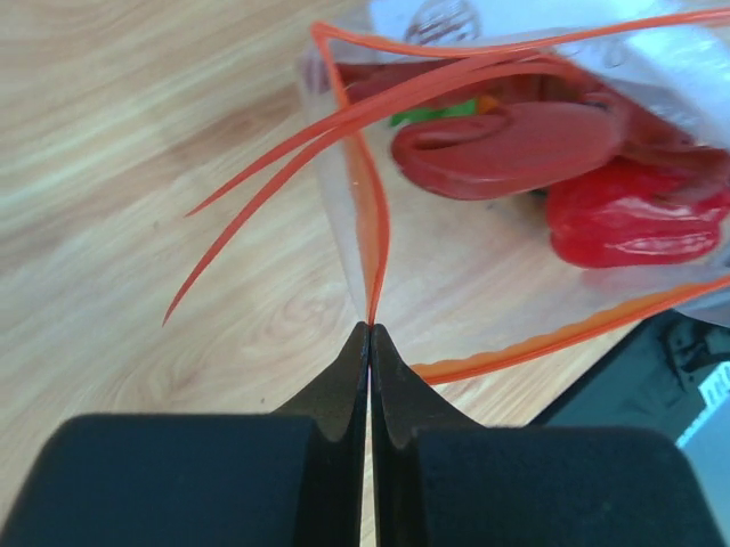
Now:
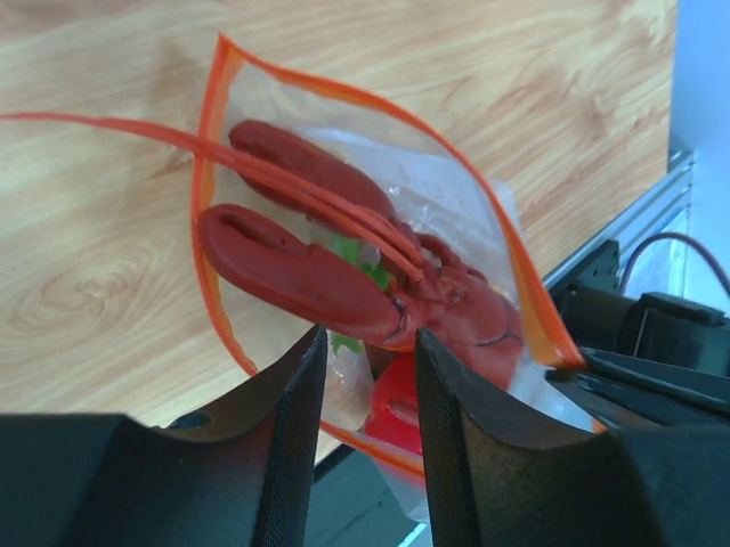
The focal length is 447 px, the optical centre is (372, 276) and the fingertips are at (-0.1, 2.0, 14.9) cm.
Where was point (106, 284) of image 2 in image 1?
[323, 300]
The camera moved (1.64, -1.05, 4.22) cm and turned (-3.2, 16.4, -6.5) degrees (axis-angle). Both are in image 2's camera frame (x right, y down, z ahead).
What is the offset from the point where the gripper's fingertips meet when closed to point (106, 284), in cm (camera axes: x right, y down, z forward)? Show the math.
In image 1: (323, 300)
Lens distortion: small
With the camera's turn undone = (323, 300) rotated by (3.2, -16.4, 6.5) degrees = (185, 262)
Disparity in x = 185 - 106 = 79 px
Pixels from centre = 185 - 372 = -187 px
Depth = (focal length * move right - pixels from centre * move ahead) / disparity = (447 * 1.64 - (-187) * 4.22) / 79 = (733.08 - (-789.14)) / 79 = 1522.22 / 79 = 19.3 cm
Right of the camera ~ -11.7 cm
Down from the camera ~ 0.3 cm
From the fingertips = (right, down, depth) - fingertips = (-11.7, 0.3, 19.3) - (-0.1, 2.0, 14.9) = (-11.6, -1.7, 4.4) cm
Is that point where the fingertips would close? no
